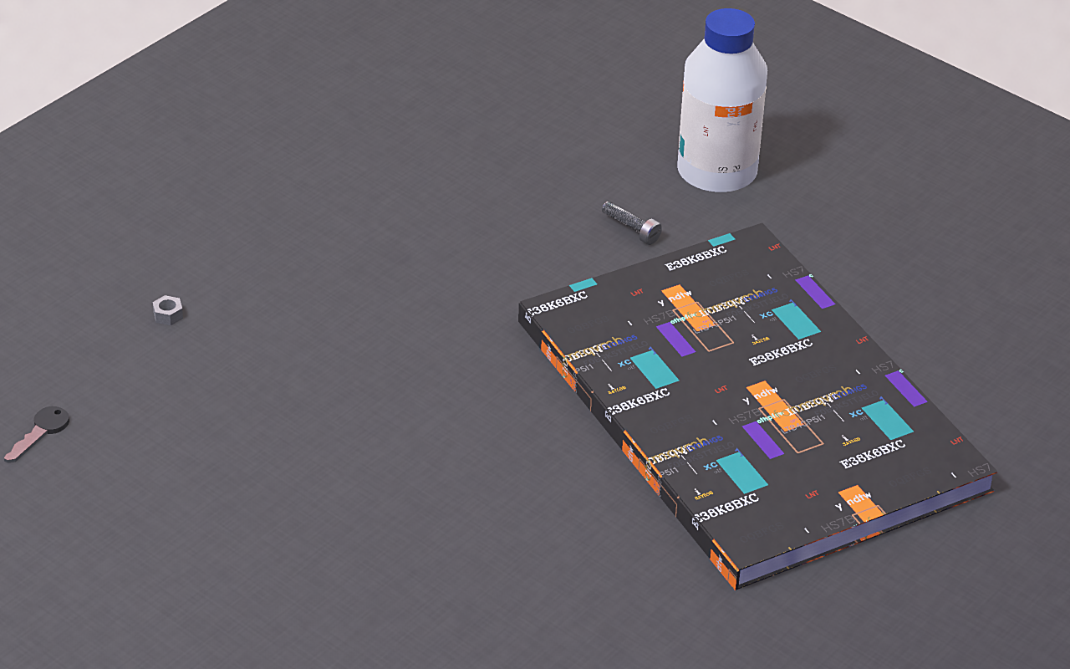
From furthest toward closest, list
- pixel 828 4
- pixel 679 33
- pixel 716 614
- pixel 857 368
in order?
pixel 828 4
pixel 679 33
pixel 857 368
pixel 716 614

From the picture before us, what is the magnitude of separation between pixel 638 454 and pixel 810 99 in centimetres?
37.9

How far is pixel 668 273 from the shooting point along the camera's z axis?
64.82 inches

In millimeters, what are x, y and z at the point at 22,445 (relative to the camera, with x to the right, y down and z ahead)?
(-287, 62, 1537)

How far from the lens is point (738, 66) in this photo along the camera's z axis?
1681 millimetres

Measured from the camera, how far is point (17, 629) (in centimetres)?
143.5

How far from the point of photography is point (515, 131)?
5.829ft

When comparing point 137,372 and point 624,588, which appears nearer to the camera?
point 624,588

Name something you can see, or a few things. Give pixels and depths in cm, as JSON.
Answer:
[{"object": "key", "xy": [42, 427], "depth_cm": 154.7}, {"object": "bolt", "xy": [642, 227], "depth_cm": 168.4}]

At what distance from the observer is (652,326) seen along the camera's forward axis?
1.609 meters

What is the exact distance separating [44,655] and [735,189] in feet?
1.823

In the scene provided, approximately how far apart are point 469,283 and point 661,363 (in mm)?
143

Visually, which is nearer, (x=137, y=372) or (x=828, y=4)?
(x=137, y=372)

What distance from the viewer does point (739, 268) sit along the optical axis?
1.652m

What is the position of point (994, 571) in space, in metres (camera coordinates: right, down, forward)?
(0.248, 0.128, 1.486)

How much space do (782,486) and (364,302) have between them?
291 mm

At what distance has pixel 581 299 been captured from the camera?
1626mm

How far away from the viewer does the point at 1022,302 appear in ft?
5.444
